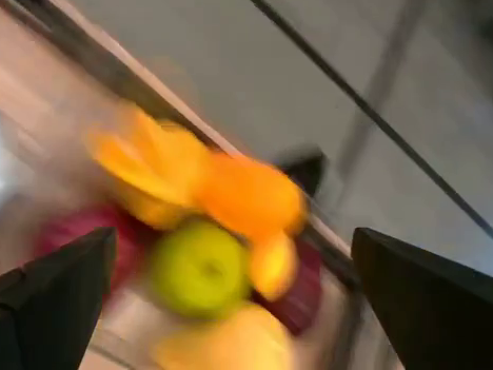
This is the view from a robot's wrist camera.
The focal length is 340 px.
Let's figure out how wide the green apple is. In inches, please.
2.9 inches
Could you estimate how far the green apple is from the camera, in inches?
9.4 inches
